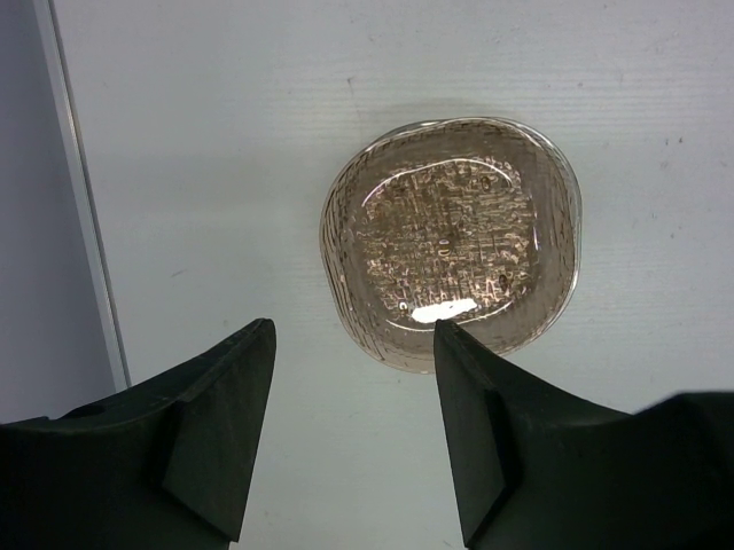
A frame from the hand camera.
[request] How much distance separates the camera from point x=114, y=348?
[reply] From the lens, point x=114, y=348 is about 33.3 centimeters away.
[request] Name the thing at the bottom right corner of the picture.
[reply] It is a black finger of the gripper.
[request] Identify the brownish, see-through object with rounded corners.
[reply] It is a tinted dish that looks like glass.
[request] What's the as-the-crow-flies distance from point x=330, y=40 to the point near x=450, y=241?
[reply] Straight-line distance, point x=330, y=40 to the point near x=450, y=241: 13.8 centimeters.
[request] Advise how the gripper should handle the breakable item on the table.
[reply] Grip it gently by the rim and keep it level, since it looks like smooth glass that could slip or crack.
